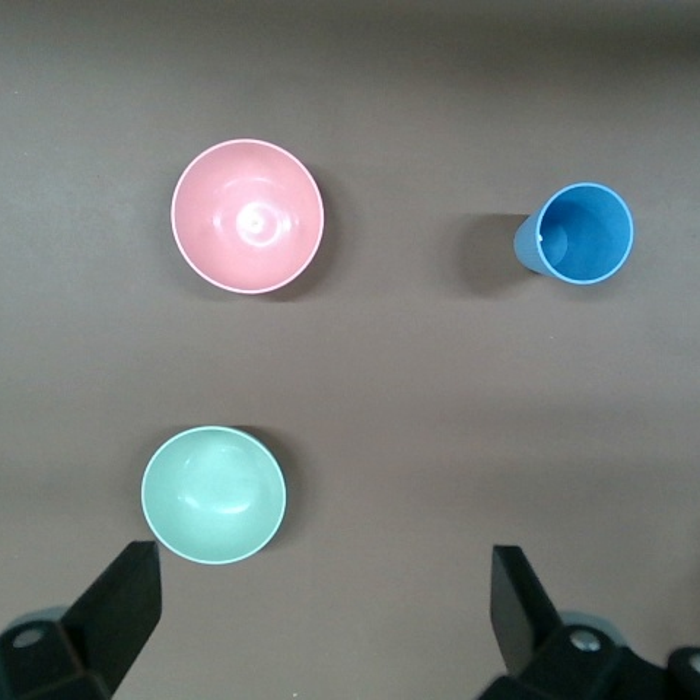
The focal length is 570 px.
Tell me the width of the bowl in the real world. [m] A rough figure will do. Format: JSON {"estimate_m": 0.14}
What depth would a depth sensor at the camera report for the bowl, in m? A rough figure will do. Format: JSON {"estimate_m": 0.58}
